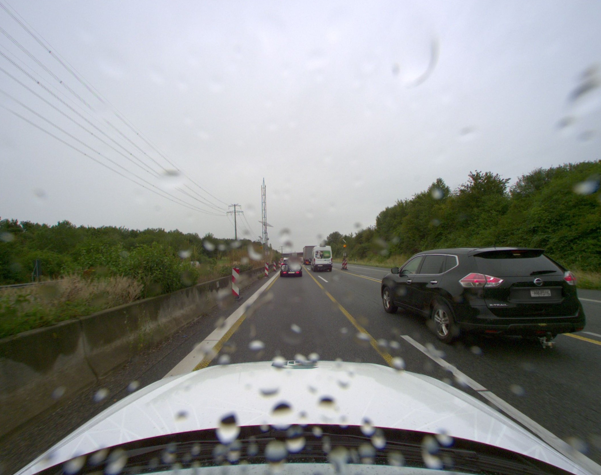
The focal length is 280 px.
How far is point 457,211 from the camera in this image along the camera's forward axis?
3419 centimetres

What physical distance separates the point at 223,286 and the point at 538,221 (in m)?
23.0

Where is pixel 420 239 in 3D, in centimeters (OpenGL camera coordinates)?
(1884, -33, -4450)

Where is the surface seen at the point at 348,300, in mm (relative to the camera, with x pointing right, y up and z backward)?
(1670, -2183, -9662)

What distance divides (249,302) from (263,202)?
1202 inches

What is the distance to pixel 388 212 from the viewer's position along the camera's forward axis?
6018 centimetres

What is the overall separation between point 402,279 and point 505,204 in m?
26.7

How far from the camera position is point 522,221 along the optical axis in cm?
2312

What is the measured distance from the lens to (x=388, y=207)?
64.4 meters

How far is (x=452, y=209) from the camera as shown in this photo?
112 feet

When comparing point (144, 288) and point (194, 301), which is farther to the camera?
point (194, 301)

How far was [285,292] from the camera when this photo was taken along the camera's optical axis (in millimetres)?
12064

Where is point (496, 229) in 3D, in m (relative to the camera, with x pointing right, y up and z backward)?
(17.20, 0.66, -25.22)

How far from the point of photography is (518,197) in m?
27.2

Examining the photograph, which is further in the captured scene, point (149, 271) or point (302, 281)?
point (302, 281)

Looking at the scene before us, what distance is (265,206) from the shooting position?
126ft

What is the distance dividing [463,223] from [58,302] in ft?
119

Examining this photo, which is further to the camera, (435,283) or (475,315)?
(435,283)

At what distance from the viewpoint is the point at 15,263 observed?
24.3 metres

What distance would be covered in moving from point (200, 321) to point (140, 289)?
1.98 metres

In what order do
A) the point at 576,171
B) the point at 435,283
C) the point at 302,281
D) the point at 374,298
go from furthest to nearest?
the point at 576,171, the point at 302,281, the point at 374,298, the point at 435,283

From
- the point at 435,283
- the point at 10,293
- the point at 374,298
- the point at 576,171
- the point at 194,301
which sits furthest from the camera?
the point at 576,171

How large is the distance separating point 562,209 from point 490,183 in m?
11.8
